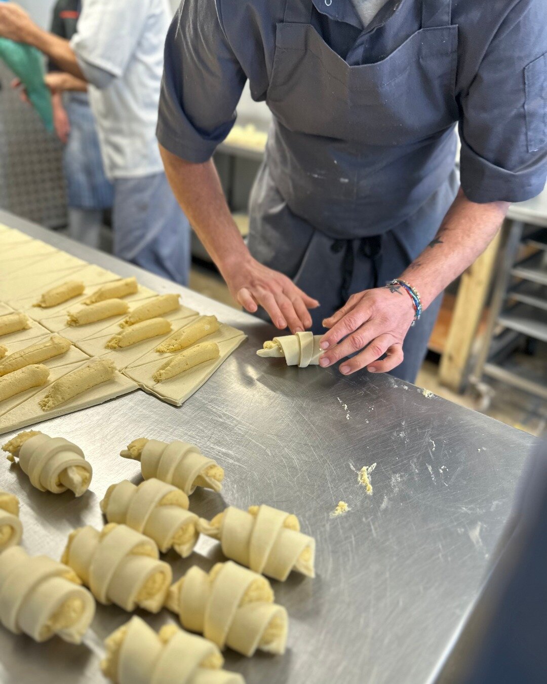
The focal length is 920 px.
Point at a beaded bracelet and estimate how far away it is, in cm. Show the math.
Position in the image: (412, 296)
Endpoints: (398, 277), (421, 314)
Size in the image = sqrt((421 - 398)^2 + (314 - 277)^2) = 44 px
Physical size ≈ 5.9 cm
Depth = focal length * physical size / size in the image = 920 * 5.9 / 44 = 123.4 cm
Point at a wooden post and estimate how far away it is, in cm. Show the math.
Position in the image: (468, 316)
Endpoints: (447, 386), (499, 232)
Size in the image = sqrt((499 - 447)^2 + (386 - 232)^2) = 163 px
Physical size ≈ 40.5 cm
Depth = focal length * physical size / size in the image = 920 * 40.5 / 163 = 228.6 cm
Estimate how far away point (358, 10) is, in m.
1.22
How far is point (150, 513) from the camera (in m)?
1.00
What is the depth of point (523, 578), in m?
0.78
